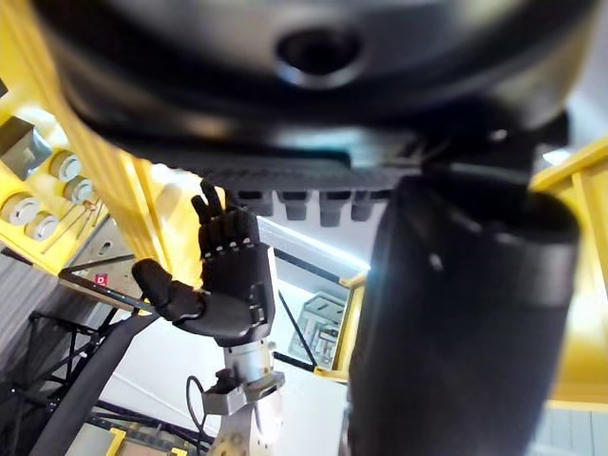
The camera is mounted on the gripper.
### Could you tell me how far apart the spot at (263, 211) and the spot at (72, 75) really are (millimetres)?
61

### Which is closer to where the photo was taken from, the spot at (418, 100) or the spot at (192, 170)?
spot at (418, 100)

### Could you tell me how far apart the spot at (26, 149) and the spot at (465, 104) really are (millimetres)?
967

